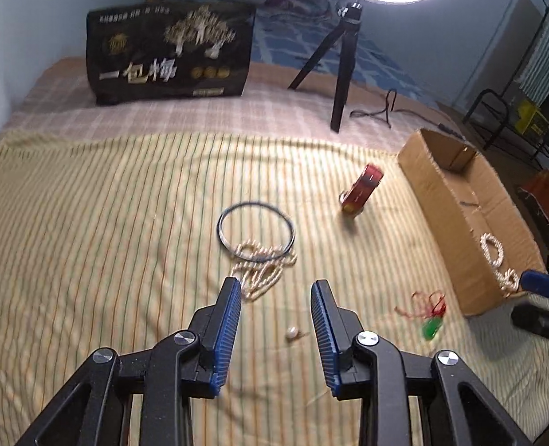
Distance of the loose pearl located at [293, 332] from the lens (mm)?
around 201 mm
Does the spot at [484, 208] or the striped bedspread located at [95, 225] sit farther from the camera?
the spot at [484, 208]
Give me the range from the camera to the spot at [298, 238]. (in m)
around 0.257 m
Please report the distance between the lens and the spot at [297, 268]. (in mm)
around 238 mm
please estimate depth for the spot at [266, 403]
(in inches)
around 6.6 in
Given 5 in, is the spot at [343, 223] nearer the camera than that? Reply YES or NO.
NO
